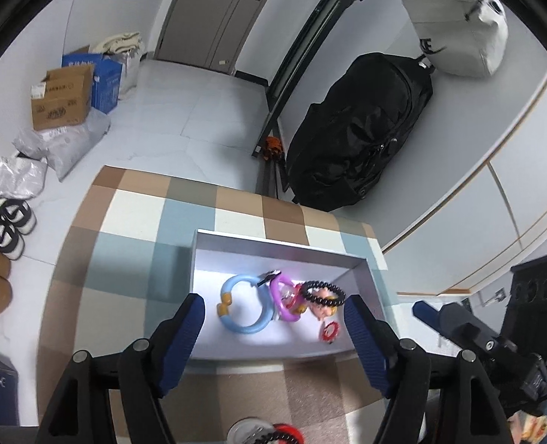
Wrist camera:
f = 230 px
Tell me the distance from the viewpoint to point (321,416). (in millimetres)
about 159 millimetres

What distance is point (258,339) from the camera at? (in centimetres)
about 19.1 centimetres

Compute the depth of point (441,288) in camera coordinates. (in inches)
about 34.6 inches

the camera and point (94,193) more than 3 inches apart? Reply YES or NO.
YES

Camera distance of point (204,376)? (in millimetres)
about 151 millimetres

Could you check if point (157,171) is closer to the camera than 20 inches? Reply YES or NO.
NO

